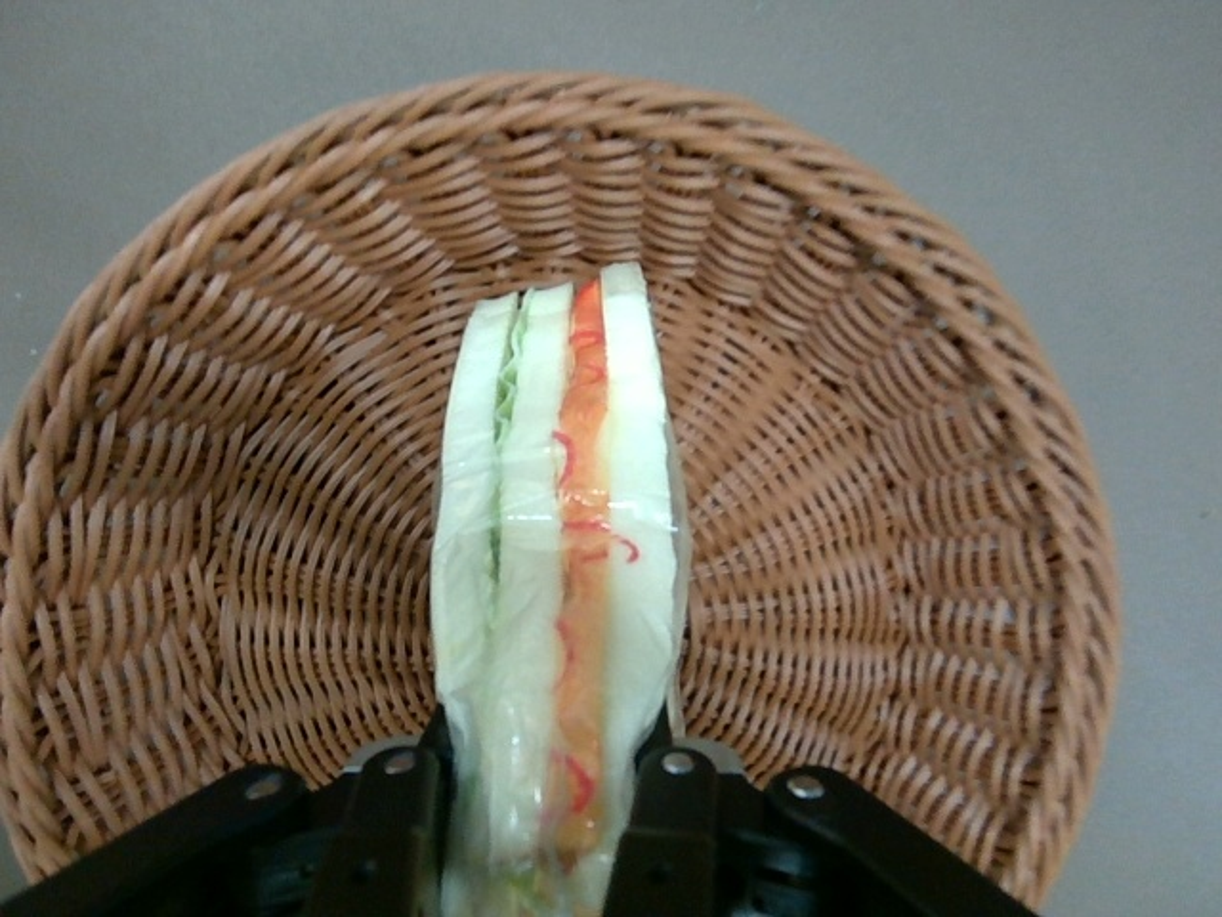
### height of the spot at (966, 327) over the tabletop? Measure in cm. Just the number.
5.9

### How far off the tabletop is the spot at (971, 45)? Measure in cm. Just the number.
0.0

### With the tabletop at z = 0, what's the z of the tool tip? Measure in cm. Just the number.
8.1

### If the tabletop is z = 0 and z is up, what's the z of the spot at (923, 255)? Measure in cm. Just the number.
5.8

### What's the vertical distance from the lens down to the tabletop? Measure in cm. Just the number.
24.0

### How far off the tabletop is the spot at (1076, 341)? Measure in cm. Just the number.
0.0

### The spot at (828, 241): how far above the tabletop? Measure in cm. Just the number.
5.0

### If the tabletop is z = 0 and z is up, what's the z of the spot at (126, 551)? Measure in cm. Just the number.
3.1

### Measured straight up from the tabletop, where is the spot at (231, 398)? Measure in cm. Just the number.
2.2

